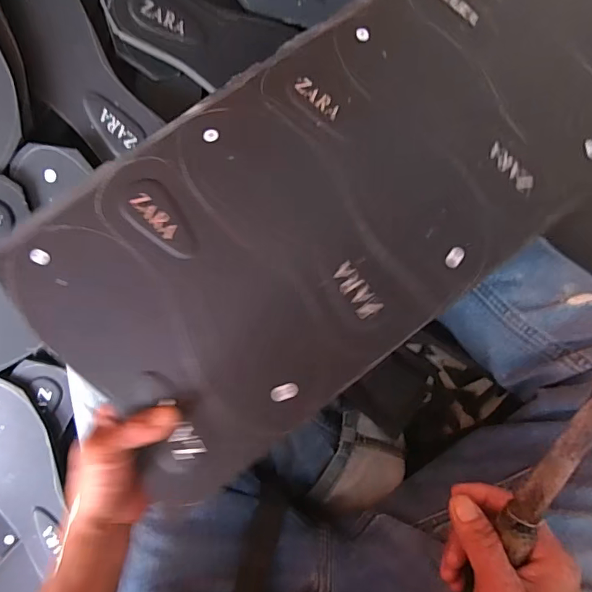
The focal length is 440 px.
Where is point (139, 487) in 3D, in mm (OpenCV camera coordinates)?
(-116, 141, 303)

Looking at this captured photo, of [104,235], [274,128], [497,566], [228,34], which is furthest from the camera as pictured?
[228,34]

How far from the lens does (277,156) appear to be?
1.226 feet

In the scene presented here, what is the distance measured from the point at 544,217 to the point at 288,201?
0.694 ft

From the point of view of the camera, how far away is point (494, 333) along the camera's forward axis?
41.8 centimetres

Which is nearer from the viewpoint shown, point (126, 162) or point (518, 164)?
point (126, 162)

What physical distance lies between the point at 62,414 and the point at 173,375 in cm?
23.1

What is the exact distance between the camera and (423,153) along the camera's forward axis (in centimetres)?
39.7

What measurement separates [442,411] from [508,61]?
354 mm

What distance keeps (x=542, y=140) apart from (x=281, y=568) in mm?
433

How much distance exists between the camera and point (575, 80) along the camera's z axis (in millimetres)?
438

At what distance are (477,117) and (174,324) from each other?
318 millimetres

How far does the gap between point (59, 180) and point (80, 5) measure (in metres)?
0.176

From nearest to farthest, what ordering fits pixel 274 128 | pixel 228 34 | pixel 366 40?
1. pixel 274 128
2. pixel 366 40
3. pixel 228 34

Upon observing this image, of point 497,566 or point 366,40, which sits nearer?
point 497,566

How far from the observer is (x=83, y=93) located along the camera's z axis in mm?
440

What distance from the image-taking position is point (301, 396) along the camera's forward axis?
1.046 feet

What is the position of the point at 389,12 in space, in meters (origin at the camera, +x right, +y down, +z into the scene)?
(0.080, -0.257, 0.428)

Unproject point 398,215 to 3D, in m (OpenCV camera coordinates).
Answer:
(0.079, -0.064, 0.374)

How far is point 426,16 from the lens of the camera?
1.425ft

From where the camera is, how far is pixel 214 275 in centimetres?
34.0

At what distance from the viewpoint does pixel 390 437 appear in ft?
1.523
